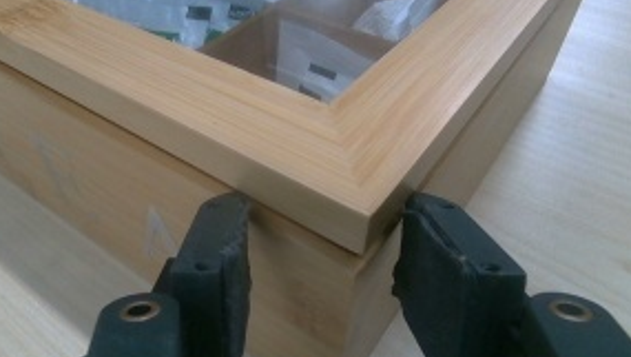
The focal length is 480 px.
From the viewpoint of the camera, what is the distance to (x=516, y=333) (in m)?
0.072

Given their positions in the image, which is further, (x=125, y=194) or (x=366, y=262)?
(x=125, y=194)

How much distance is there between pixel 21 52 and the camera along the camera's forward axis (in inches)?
4.57

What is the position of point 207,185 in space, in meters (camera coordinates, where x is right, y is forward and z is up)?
(-0.022, 0.097, -0.001)

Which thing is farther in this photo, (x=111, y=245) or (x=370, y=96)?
(x=111, y=245)

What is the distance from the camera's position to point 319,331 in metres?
0.103

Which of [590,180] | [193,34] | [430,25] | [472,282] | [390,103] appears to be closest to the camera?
[472,282]

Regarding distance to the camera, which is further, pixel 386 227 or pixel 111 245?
pixel 111 245

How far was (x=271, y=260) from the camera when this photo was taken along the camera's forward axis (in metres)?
0.097

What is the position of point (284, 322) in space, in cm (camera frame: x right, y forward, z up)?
(-0.8, 11.5, -3.5)

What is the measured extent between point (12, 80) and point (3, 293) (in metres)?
0.081

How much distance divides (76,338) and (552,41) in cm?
22.5

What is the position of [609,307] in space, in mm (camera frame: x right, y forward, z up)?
(105, 178, -46)

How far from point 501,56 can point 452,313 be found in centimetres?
6.5

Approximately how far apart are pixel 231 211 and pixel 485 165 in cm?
14.9

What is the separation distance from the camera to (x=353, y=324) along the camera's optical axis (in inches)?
3.90

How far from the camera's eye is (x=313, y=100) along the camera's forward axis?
9.6 cm

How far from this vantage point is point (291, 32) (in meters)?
0.166

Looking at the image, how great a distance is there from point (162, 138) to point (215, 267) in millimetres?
38

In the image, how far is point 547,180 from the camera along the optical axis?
223 millimetres

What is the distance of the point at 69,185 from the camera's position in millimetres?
168

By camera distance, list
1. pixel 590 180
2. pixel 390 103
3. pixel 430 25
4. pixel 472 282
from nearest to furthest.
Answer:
pixel 472 282 < pixel 390 103 < pixel 430 25 < pixel 590 180

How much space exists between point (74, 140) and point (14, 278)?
7.4cm
